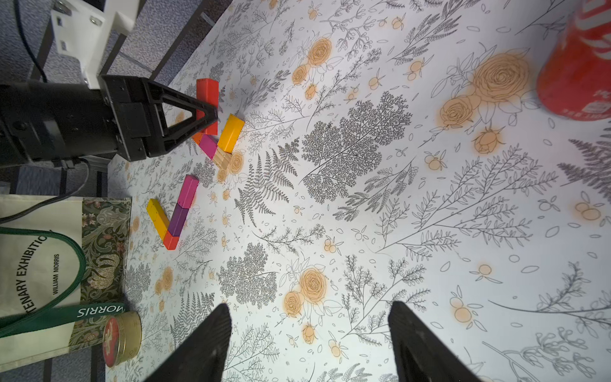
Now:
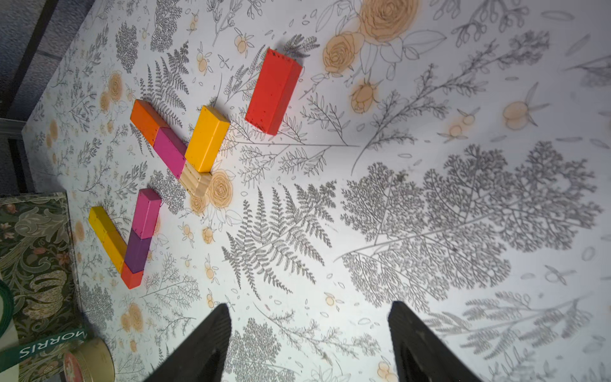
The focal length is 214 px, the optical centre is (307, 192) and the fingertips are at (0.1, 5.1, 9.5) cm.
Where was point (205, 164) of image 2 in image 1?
[228, 146]
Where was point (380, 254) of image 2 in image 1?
[322, 171]
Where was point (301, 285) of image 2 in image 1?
[280, 207]
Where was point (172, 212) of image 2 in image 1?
[204, 186]
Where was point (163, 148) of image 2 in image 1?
[204, 144]
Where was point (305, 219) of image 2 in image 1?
[283, 164]
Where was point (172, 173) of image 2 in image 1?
[208, 158]
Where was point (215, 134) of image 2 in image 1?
[235, 127]
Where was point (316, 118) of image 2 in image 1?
[289, 107]
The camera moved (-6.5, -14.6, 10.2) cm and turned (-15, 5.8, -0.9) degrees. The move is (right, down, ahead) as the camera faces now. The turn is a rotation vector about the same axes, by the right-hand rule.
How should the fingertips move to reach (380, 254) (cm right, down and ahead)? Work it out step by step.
Same point in image 1: (322, 171)
Lens distortion: small
Corrected for the turn = (322, 171) rotated by (15, -5.8, 0.9) degrees = (301, 112)
Disparity in y = 112 − 254 = -142 px
Pixels from centre = 112 − 192 = -80 px
Depth = (focal length × move down − pixels from centre × move ahead) / disparity = (214 × (-14.6) − (-80) × 10.2) / (-142) = (-3124.4 − (-816)) / (-142) = -2308.4 / (-142) = 16.3 cm
Right of the camera ≈ 5.4 cm
Down from the camera ≈ 4.4 cm
Offset = (right, down, depth) − fingertips = (5.4, 4.4, 16.3) − (0.1, 5.1, 9.5) = (5.3, -0.7, 6.8) cm
Between the fingers? no
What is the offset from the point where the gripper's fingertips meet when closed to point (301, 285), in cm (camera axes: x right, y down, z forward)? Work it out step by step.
Same point in image 1: (280, 207)
Lens distortion: small
Corrected for the turn = (280, 207) rotated by (15, -5.8, 0.9) degrees = (257, 150)
Disparity in y = 150 − 285 = -135 px
Pixels from centre = 150 − 192 = -42 px
Depth = (focal length × move down − pixels from centre × move ahead) / disparity = (214 × (-14.6) − (-42) × 10.2) / (-135) = (-3124.4 − (-428.4)) / (-135) = -2696 / (-135) = 20.0 cm
Right of the camera ≈ -0.6 cm
Down from the camera ≈ 8.1 cm
Offset = (right, down, depth) − fingertips = (-0.6, 8.1, 20.0) − (0.1, 5.1, 9.5) = (-0.7, 3.0, 10.5) cm
Between the fingers? no
